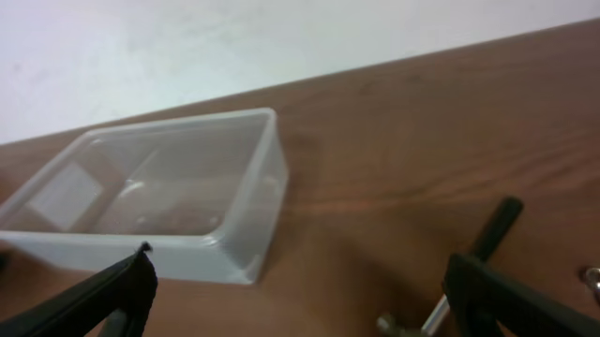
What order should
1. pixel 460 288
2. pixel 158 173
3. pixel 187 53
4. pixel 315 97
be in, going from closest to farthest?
1. pixel 460 288
2. pixel 158 173
3. pixel 315 97
4. pixel 187 53

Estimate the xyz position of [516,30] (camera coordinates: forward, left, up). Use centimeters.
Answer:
(50.3, -36.6, 22.9)

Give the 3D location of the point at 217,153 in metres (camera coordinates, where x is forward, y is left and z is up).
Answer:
(0.421, 0.111, 0.020)

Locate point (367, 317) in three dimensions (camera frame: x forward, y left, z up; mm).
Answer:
(256, -60, -127)

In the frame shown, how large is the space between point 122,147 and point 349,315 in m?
0.393

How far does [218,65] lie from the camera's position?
0.587 meters

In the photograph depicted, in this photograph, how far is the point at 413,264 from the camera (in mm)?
279

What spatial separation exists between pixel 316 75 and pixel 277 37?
9.9 cm

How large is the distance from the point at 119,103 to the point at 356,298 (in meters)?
0.670

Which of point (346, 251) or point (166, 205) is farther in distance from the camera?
point (166, 205)

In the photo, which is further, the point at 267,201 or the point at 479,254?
the point at 267,201

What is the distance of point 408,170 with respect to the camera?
0.363m

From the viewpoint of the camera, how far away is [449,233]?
0.292 m

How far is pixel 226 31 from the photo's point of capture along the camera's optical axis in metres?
0.540

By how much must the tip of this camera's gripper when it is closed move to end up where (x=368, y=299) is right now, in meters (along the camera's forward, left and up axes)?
(0.172, -0.063, -0.082)

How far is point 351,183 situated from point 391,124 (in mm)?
124

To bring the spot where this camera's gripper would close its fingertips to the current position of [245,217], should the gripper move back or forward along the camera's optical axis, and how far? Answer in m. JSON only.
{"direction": "forward", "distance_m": 0.175}

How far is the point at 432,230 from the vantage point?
0.299 meters

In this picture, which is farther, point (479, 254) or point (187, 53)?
point (187, 53)

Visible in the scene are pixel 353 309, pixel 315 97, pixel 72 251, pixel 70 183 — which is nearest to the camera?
pixel 353 309

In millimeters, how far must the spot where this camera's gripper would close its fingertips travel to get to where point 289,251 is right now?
236

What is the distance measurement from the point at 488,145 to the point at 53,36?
2.576 ft

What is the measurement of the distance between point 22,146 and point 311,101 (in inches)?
29.30

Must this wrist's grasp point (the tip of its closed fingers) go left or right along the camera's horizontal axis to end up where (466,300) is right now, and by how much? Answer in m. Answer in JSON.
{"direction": "right", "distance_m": 0.047}

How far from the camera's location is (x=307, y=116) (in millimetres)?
506

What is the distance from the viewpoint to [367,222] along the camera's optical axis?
326 mm

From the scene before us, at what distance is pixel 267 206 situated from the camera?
0.334 metres
